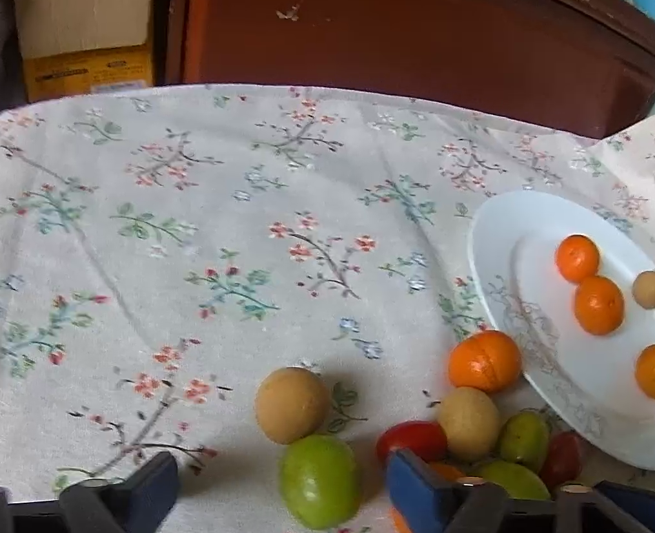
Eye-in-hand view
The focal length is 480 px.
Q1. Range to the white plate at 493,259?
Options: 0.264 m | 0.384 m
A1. 0.264 m

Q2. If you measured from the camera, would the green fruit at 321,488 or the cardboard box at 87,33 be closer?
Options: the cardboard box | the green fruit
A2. the green fruit

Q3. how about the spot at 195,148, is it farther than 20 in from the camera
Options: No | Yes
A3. No

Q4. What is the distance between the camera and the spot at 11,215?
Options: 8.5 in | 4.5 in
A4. 8.5 in

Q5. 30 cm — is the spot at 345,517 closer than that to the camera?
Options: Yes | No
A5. Yes

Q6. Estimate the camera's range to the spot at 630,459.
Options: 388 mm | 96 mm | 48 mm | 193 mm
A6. 193 mm

